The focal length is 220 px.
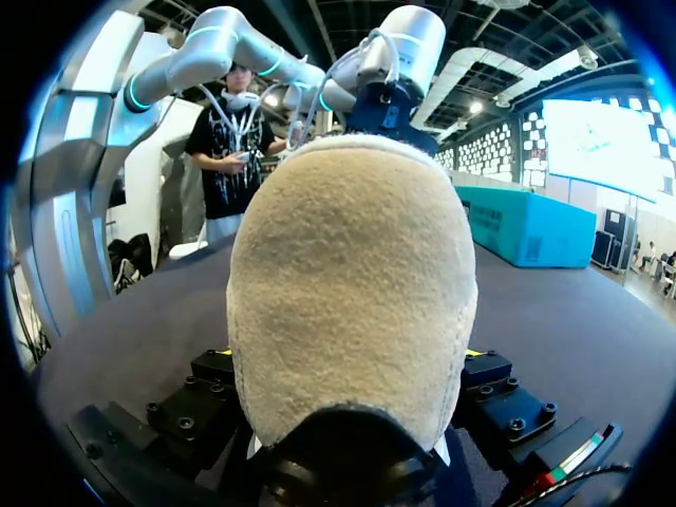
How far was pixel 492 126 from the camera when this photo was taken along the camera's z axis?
15.680ft

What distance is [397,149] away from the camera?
54mm

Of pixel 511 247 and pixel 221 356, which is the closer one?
pixel 221 356

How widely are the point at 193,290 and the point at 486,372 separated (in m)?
0.299

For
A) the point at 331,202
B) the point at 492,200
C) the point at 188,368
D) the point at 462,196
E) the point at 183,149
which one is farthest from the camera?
the point at 183,149

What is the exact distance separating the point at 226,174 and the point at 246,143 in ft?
0.605

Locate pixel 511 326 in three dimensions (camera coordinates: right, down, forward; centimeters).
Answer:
(15.7, 6.6, 17.2)

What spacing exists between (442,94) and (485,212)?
5215 millimetres

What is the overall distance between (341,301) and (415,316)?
0.018m

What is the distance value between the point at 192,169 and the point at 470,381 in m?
2.877

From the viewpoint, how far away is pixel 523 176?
169.53 inches

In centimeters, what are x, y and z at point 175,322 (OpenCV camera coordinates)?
(-17.5, 6.2, 16.2)

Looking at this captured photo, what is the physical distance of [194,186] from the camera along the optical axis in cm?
199.2

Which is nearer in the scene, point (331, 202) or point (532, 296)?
point (331, 202)

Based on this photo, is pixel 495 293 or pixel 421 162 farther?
pixel 495 293

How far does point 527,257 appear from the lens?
32.5 cm

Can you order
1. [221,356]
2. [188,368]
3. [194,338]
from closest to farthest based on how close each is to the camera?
1. [221,356]
2. [188,368]
3. [194,338]

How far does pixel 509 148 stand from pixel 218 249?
6.760 meters

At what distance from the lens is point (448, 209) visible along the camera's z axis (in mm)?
55

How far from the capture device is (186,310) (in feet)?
0.610

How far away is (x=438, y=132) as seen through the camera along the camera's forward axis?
18.944ft

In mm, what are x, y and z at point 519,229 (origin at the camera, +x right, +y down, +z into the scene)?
(306, -55, 323)

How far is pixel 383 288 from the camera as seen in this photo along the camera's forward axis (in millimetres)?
49
